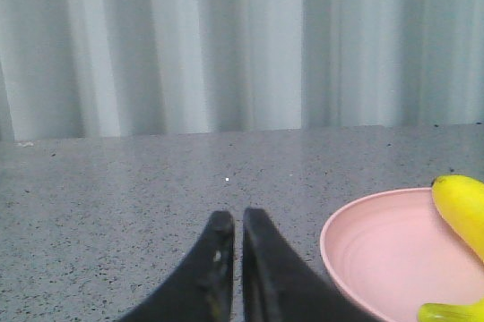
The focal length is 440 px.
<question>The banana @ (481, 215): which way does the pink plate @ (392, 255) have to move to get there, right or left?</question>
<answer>right</answer>
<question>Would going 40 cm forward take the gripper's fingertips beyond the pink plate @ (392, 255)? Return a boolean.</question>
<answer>true</answer>
